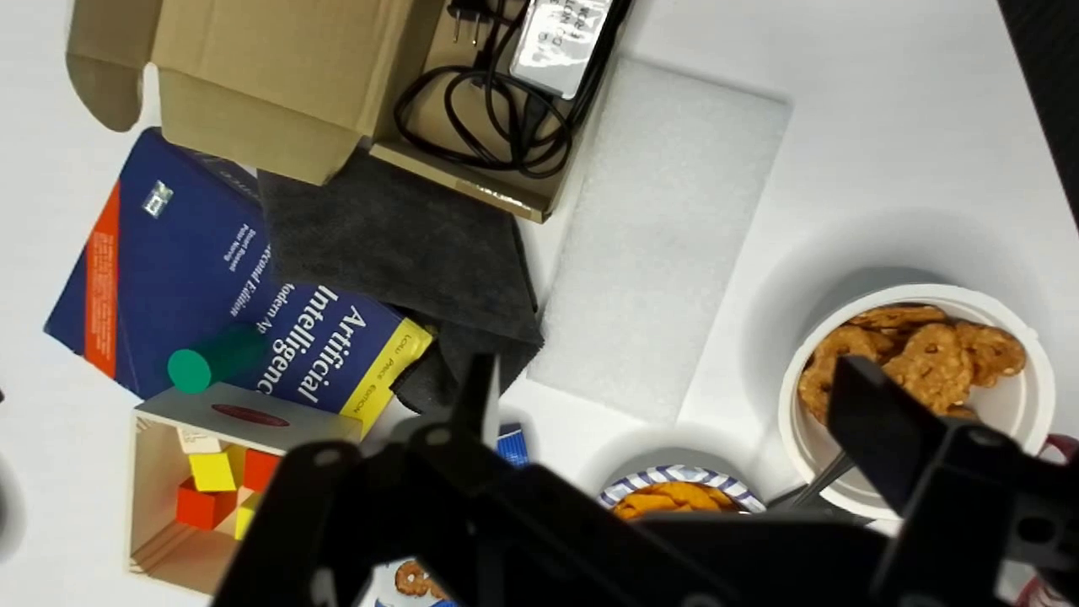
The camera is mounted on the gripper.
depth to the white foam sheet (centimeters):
40.2
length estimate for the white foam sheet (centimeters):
23.1
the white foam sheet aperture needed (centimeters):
11.3
